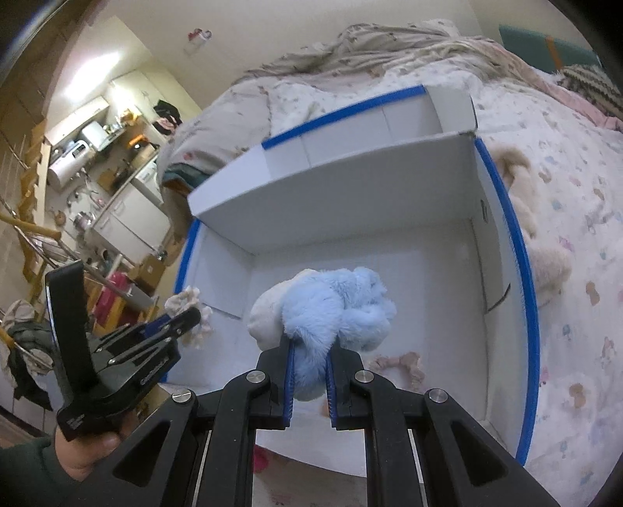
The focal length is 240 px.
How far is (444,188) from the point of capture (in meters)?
0.195

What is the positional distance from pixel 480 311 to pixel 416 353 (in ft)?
0.256

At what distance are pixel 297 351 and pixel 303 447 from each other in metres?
0.092

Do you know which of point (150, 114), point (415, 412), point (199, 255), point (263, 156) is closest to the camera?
point (415, 412)

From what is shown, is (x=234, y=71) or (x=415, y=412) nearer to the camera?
(x=415, y=412)

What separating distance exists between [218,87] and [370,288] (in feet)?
6.060

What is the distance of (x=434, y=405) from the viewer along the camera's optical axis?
6.1 centimetres

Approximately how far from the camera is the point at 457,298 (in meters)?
0.209

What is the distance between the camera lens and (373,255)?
0.279m

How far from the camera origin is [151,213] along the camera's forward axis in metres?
2.296

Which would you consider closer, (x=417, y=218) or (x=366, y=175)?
(x=366, y=175)

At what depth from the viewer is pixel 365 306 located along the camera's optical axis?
12.8 centimetres

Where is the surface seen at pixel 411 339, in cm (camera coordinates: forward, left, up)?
(22.0, -10.2, -6.9)

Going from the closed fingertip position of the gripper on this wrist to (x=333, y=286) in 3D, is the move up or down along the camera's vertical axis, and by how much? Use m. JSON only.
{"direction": "up", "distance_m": 0.028}

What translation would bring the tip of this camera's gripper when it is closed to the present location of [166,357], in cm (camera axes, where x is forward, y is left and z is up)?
(2.3, 11.2, -3.0)

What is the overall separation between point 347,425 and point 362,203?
0.216 metres

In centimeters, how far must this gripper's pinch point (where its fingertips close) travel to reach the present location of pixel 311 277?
3.3

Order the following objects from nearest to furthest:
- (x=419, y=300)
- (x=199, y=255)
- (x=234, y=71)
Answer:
(x=419, y=300) < (x=199, y=255) < (x=234, y=71)

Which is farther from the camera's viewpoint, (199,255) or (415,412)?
(199,255)

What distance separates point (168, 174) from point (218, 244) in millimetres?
343

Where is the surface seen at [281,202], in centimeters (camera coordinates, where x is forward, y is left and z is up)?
(25.7, 3.1, 7.5)

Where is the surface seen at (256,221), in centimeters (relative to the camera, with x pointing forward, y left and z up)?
(29.6, 6.8, 6.2)

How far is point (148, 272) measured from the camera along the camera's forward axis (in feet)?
6.020

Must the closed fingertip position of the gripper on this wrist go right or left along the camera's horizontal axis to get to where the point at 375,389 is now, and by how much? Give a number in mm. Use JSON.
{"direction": "right", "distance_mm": 21}

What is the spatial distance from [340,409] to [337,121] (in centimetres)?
43.7

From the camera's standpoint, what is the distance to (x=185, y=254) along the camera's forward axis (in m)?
0.279

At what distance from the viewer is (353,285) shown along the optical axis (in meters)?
0.130
